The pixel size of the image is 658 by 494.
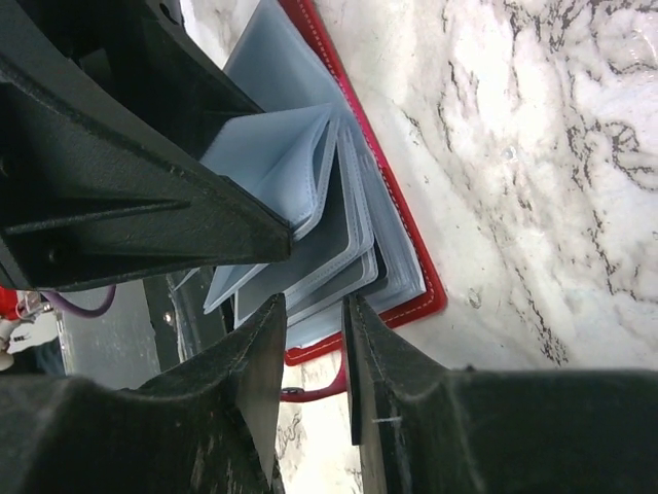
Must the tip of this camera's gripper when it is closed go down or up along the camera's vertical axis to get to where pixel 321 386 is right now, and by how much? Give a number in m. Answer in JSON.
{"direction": "down", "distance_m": 0.049}

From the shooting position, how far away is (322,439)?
0.207 metres

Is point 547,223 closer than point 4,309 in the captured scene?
Yes

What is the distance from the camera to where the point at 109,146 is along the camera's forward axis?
0.353 ft

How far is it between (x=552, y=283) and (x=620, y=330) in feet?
0.068

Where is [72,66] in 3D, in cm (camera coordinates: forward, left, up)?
(10.0, 6.5, 4.6)

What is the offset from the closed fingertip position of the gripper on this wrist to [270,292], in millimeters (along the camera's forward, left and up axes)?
(19, 20, 2)

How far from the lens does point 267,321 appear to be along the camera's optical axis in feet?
0.369

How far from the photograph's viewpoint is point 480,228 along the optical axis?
0.439 ft

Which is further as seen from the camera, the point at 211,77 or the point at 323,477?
the point at 323,477

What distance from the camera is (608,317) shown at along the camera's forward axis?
11.0 cm

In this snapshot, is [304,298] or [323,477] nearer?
[304,298]

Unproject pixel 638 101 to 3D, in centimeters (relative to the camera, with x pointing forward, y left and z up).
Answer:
(10.0, -7.7, 3.7)

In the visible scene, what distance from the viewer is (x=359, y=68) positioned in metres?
0.163

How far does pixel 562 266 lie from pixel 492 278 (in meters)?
0.022

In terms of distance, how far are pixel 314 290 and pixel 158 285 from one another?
22.4 centimetres

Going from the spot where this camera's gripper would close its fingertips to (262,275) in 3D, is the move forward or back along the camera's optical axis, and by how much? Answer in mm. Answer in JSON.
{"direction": "forward", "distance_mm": 28}

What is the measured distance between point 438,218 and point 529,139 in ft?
0.129

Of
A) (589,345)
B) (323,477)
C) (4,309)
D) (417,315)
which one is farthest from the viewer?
(4,309)

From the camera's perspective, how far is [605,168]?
10.7 centimetres

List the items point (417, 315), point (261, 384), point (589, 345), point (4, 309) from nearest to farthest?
1. point (261, 384)
2. point (589, 345)
3. point (417, 315)
4. point (4, 309)

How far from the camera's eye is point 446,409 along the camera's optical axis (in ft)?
0.105

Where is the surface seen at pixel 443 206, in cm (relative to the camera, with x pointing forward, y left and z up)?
(14.3, -3.9, 1.5)

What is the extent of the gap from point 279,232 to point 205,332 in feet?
0.622

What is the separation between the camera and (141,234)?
12.7 cm

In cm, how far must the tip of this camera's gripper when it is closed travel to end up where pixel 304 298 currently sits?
0.9

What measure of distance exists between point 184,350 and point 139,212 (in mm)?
219
